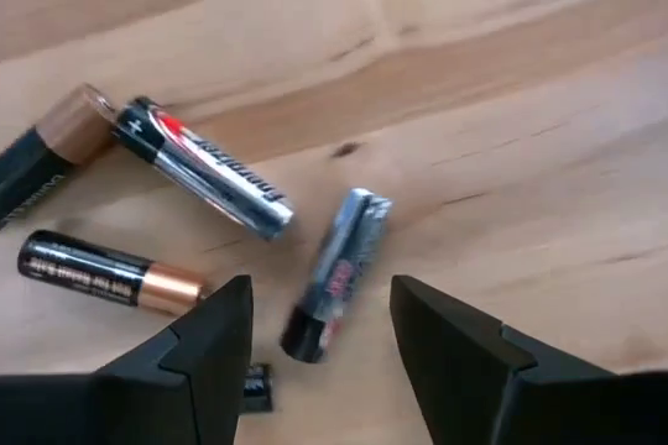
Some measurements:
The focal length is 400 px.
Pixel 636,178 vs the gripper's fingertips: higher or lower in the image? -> In the image, pixel 636,178 appears higher than the gripper's fingertips.
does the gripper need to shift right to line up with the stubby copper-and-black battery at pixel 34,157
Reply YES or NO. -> NO
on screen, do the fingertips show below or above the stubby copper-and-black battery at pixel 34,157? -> The fingertips appear below the stubby copper-and-black battery at pixel 34,157 in the photo.
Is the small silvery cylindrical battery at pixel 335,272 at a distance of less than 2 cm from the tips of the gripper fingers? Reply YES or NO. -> YES
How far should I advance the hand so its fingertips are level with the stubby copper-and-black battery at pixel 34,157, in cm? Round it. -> Still 1 cm.
